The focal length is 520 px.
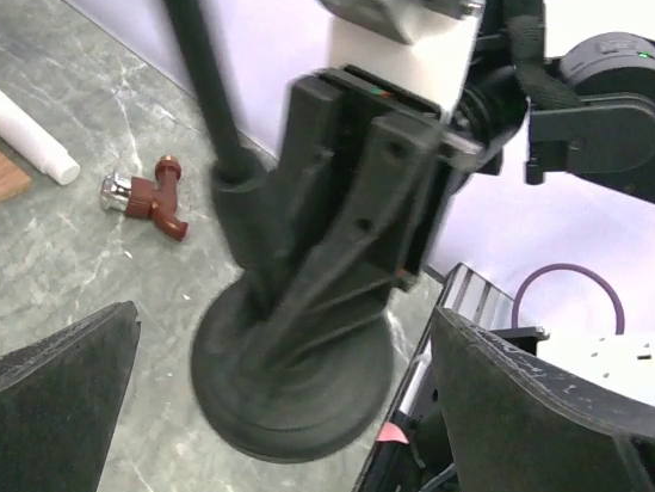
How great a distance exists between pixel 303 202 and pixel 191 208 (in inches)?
13.70

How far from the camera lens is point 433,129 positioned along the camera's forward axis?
0.622 feet

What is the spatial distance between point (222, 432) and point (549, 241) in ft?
1.697

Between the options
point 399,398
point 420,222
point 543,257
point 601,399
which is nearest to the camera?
point 601,399

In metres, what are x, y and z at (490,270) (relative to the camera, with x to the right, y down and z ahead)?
(0.215, 0.033, 0.690)

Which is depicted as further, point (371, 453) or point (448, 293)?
point (448, 293)

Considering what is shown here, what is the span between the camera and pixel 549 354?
1.206ft

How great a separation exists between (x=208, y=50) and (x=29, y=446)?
0.302 feet

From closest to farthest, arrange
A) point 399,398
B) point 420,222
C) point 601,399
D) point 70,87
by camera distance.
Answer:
point 601,399, point 420,222, point 399,398, point 70,87

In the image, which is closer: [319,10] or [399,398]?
[399,398]

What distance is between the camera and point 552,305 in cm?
67.6

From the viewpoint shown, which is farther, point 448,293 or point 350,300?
point 448,293

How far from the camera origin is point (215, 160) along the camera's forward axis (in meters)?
0.152

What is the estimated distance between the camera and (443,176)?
210 mm

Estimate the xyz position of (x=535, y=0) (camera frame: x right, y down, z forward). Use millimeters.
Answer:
(95, -113, 242)

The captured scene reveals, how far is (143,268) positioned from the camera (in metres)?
0.461

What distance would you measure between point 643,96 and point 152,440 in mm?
364

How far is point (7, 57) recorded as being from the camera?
558mm

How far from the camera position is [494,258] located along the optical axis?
678 mm

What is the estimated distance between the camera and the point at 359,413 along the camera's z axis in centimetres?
24.5

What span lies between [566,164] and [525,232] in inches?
16.26

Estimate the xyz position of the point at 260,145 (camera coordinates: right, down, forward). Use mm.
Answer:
(-92, -137, 701)

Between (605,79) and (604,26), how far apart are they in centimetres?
33.2
